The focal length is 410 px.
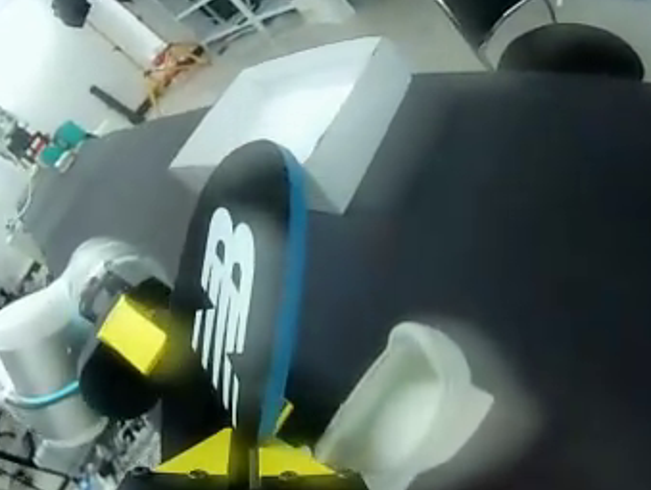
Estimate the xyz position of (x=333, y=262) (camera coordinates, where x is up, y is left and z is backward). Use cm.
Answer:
(-2.2, -1.0, -51.5)

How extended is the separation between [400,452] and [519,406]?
0.391ft

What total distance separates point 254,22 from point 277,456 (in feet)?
14.62

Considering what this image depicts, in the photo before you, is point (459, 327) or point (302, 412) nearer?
point (459, 327)

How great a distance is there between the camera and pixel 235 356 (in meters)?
0.12

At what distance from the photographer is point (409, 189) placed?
0.51m

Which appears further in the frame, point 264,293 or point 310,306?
point 310,306

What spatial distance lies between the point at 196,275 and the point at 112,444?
2020 mm

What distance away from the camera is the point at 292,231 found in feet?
0.36

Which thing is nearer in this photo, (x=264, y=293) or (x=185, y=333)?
(x=264, y=293)

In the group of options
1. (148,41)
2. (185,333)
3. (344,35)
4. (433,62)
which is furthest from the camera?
(148,41)

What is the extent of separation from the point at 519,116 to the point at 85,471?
2.31 meters

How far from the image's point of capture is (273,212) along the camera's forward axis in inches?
4.67

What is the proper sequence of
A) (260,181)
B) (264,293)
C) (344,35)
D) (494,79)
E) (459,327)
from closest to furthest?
1. (264,293)
2. (260,181)
3. (459,327)
4. (494,79)
5. (344,35)

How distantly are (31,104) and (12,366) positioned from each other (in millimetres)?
4682

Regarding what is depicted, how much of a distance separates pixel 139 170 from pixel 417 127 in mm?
929

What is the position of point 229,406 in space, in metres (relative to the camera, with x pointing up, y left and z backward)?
(-0.049, 0.028, -0.114)

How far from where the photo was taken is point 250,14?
12.344 ft

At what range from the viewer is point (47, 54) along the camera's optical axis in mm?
3468

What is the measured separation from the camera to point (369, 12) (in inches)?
109.13

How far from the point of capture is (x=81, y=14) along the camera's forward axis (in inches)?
131.44

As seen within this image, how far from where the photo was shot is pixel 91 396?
245 mm

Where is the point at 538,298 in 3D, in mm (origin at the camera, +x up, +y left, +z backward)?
(-45, -207, -349)
